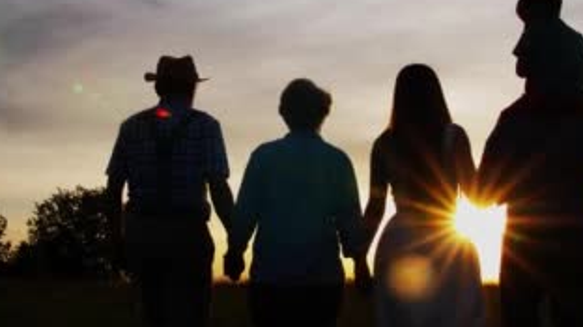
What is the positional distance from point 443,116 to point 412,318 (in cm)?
128

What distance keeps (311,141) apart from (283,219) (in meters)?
0.56

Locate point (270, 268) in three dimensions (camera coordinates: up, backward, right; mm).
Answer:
(-678, -6602, -139)

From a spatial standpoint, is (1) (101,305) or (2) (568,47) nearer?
(2) (568,47)

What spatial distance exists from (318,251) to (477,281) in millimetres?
1024

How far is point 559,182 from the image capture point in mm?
6117

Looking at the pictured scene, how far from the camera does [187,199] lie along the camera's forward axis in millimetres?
7222

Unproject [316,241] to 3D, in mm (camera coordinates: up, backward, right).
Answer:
(-509, -6608, 163)

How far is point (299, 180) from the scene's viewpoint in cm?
664

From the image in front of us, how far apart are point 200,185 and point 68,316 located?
30.5ft

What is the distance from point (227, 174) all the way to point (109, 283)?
19.8 meters

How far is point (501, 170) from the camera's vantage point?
20.6ft

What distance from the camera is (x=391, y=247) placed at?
6.42m

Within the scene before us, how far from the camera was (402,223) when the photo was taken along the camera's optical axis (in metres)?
6.43

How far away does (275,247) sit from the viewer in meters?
6.62

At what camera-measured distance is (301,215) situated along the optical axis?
6.62m

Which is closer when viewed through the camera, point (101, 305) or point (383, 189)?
point (383, 189)

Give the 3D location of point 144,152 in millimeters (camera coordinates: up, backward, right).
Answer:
(80, -7272, -1048)

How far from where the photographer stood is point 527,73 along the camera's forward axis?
6.18 m

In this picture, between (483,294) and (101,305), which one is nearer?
(483,294)

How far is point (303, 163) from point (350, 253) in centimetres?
67
